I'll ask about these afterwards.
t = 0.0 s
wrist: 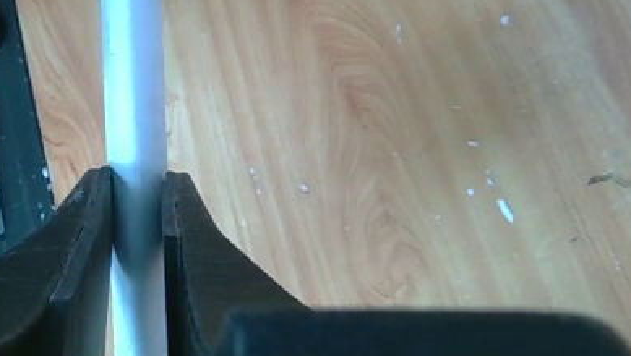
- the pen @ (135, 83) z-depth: 13 cm.
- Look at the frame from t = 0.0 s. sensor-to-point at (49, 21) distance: 37 cm.
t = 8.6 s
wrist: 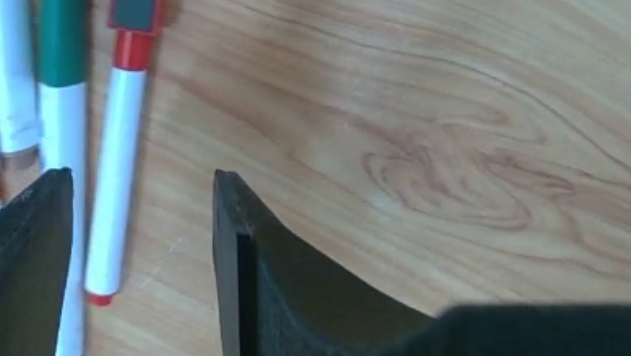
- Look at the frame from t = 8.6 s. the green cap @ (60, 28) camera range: 17 cm.
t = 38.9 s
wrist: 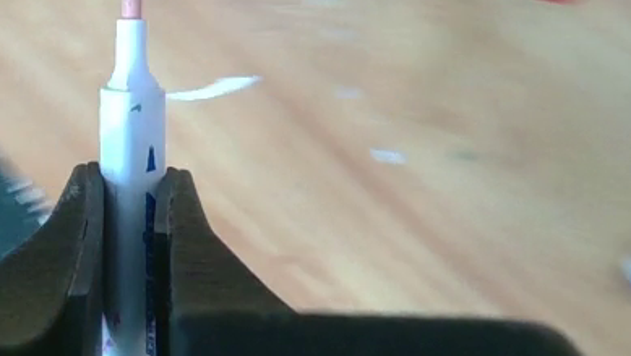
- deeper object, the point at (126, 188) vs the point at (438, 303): The point at (438, 303).
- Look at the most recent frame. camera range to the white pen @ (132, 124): 13 cm.
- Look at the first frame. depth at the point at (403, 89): 29 cm.
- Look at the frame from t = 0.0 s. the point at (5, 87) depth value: 38 cm.
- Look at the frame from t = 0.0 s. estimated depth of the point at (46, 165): 36 cm.
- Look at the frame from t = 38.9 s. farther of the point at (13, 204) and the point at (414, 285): The point at (13, 204).
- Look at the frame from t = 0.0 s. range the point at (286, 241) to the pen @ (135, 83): 18 cm.
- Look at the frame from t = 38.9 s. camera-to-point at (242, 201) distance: 29 cm.
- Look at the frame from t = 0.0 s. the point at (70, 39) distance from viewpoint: 36 cm.
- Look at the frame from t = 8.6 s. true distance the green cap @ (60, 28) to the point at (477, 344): 16 cm.
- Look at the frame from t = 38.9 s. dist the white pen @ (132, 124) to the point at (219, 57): 15 cm.
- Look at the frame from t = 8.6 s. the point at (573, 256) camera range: 21 cm.
